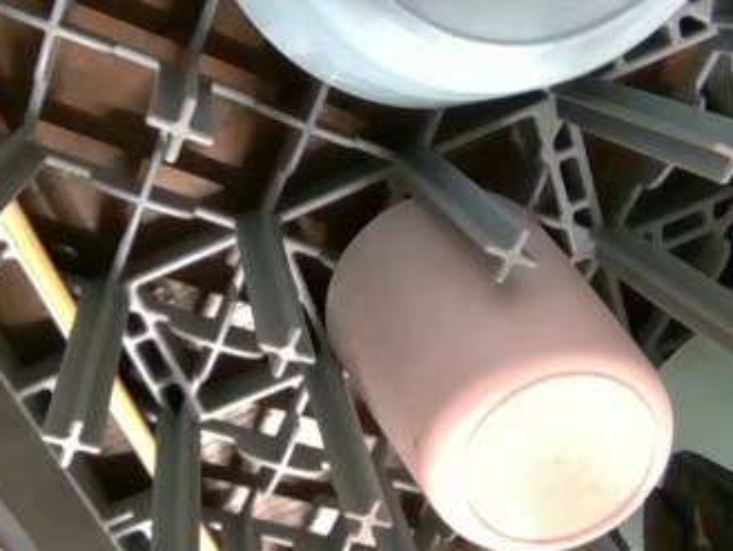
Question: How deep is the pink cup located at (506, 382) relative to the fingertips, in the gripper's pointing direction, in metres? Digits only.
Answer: 0.054

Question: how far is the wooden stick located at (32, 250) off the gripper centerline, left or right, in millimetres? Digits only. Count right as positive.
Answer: -78

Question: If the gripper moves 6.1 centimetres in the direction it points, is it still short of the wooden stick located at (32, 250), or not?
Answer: Yes.

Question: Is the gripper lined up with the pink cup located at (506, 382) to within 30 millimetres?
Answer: No.

